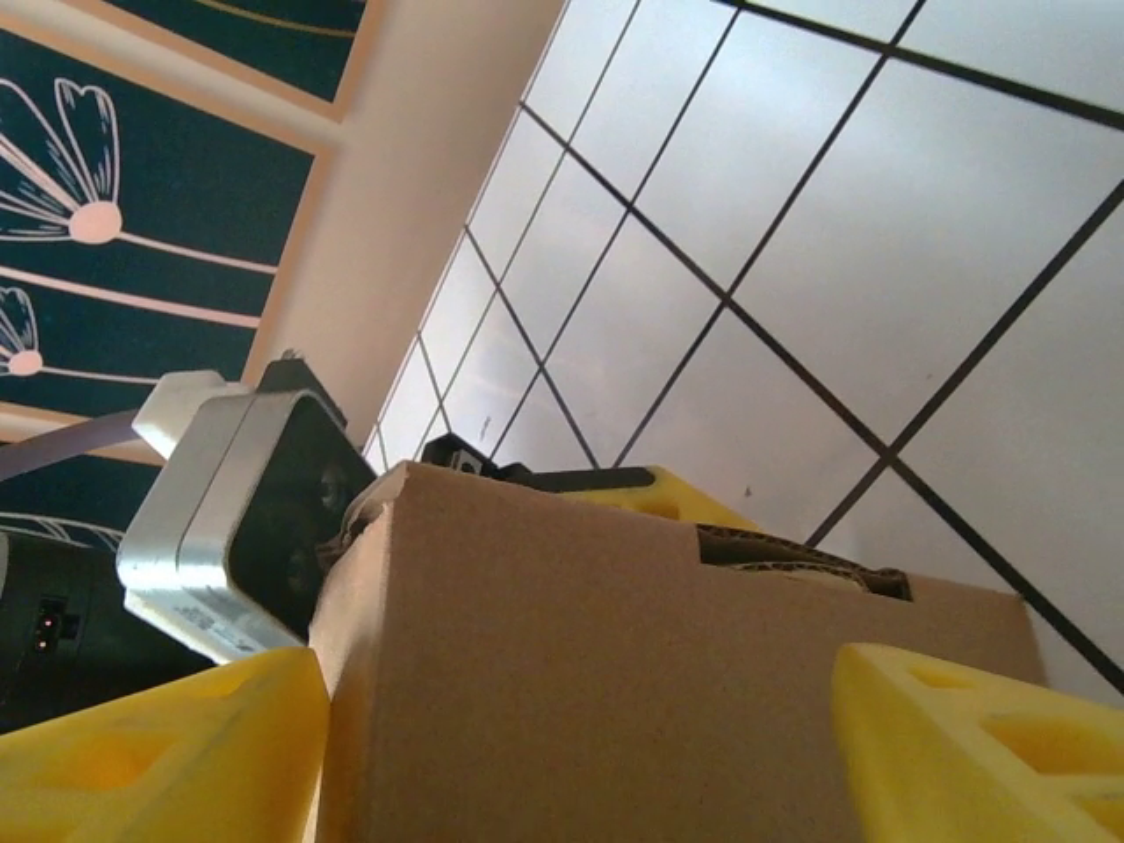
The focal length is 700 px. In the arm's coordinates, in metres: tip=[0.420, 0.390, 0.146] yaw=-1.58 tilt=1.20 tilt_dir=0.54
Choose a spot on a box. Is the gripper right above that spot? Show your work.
Box: pixel (545, 675)
Spot straight below the gripper: (576, 684)
Error right in the picture ≈ 0.005 m (as if seen from straight overhead; perspective puts the point's pixel left of the landing spot)
Error up in the picture ≈ 0.000 m
Picture right, in the arm's axes = (cos(yaw), sin(yaw)) = (cos(-1.58), sin(-1.58)) = (-0.009, -1.000)
Picture up, in the arm's axes = (-sin(yaw), cos(yaw)) = (1.000, -0.009)
Move = error right × picture right + error up × picture up = 0.005 × (-0.009, -1.000) + 0.000 × (1.000, -0.009) = (0.000, -0.005) m
Target = tip + move = (0.420, 0.390) + (0.000, -0.005) = (0.420, 0.385) m
Length of the move = √(0.000² + (-0.005)²) = 0.005 m
Lined up (within 0.02 m)? 0.005 < 0.02, so yes
